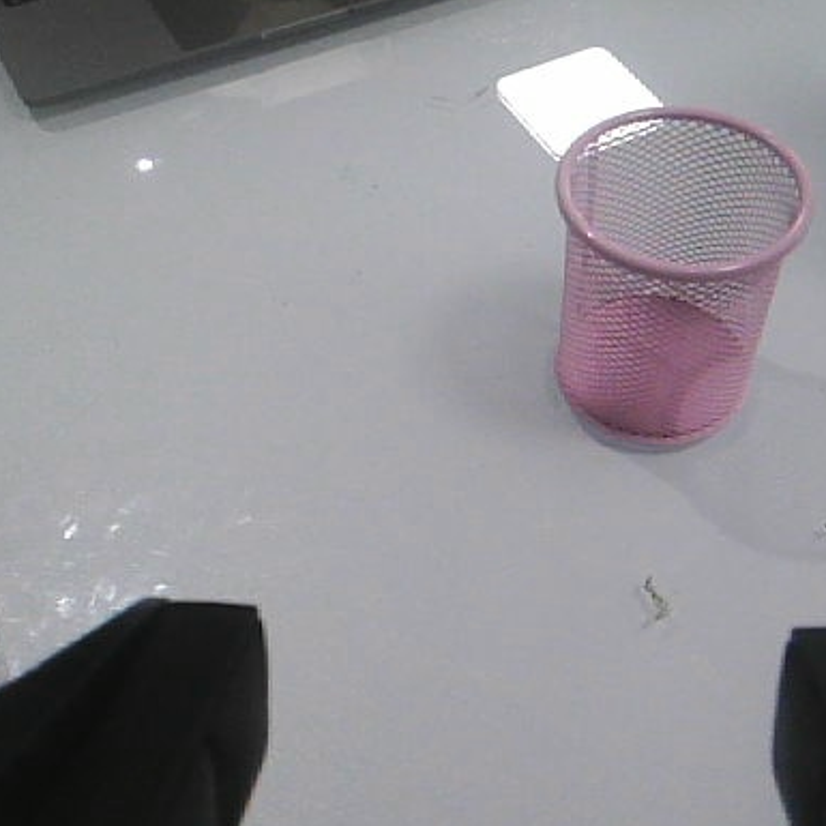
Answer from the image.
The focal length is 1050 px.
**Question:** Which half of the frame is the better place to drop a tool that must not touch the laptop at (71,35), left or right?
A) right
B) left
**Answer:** A

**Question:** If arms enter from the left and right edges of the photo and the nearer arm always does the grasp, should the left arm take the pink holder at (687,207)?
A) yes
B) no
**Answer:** B

